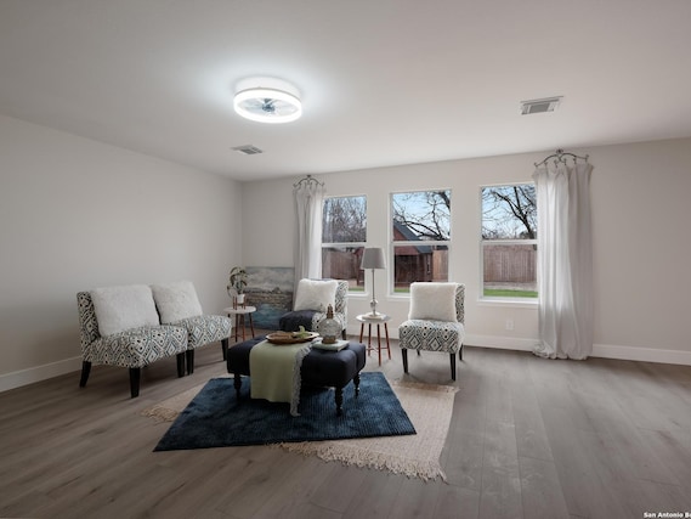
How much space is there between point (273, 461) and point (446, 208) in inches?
150

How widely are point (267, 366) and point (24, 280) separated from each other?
265 cm

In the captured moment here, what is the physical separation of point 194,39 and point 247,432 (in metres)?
2.53

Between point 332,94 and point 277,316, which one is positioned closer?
point 332,94

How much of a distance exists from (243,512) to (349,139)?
3.39 meters

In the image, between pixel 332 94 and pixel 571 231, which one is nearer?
pixel 332 94

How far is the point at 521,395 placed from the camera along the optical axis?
291 cm

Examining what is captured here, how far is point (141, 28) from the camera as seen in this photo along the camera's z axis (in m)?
2.01

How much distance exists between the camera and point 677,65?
225 centimetres

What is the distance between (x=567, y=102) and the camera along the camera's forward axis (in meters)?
2.85

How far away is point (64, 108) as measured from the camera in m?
3.12

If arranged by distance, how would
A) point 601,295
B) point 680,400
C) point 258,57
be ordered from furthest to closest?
1. point 601,295
2. point 680,400
3. point 258,57

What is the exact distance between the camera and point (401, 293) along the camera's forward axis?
16.5 feet

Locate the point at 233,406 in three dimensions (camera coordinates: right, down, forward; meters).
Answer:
(-0.89, 1.17, 2.76)

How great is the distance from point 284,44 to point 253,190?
13.3 ft

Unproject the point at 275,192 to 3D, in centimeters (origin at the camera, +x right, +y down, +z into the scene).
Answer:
(-117, -112, 580)

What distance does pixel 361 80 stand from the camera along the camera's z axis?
8.34 ft

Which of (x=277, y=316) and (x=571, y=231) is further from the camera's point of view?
(x=277, y=316)

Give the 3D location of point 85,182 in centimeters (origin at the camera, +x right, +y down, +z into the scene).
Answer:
(-285, -84, 389)

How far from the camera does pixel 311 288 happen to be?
4.67 meters

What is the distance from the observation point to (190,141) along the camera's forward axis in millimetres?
3982

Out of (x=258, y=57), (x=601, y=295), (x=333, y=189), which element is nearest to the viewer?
(x=258, y=57)

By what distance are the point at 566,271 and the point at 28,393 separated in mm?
5626
